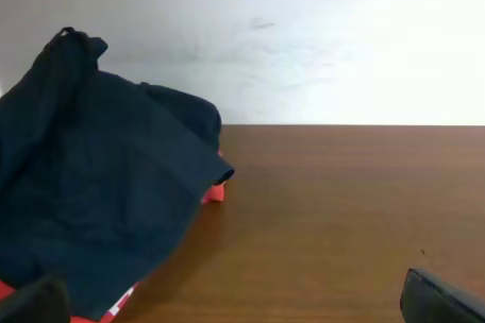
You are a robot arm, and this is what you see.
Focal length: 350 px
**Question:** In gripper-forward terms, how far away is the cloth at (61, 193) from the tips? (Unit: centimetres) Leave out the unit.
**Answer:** 20.0

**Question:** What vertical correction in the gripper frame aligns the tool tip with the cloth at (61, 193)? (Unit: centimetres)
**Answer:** down by 8.8

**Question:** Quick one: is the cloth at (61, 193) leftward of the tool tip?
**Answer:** yes

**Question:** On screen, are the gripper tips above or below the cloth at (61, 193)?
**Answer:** below

